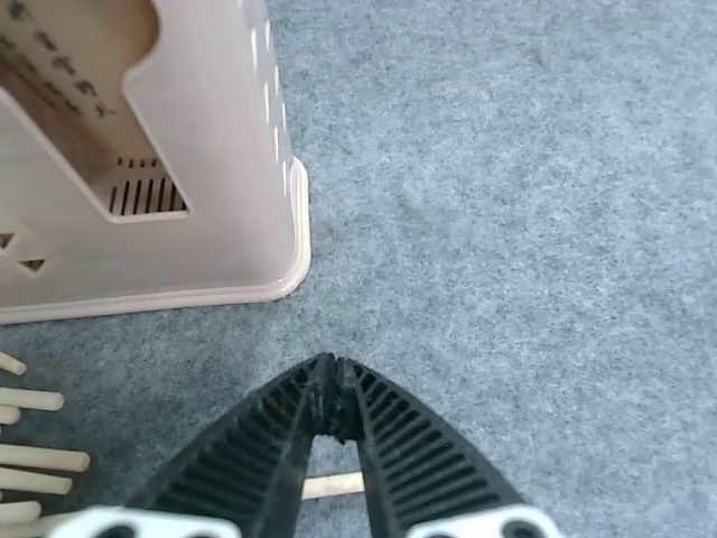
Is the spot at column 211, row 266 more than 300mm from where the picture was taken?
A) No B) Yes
A
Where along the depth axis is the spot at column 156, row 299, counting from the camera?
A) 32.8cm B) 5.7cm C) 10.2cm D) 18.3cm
D
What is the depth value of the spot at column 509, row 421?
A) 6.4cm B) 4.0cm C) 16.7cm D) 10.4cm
C
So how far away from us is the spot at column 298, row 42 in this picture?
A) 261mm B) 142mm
A
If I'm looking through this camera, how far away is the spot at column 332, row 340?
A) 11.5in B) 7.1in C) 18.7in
B
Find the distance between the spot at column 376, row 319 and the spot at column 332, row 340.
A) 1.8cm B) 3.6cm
A
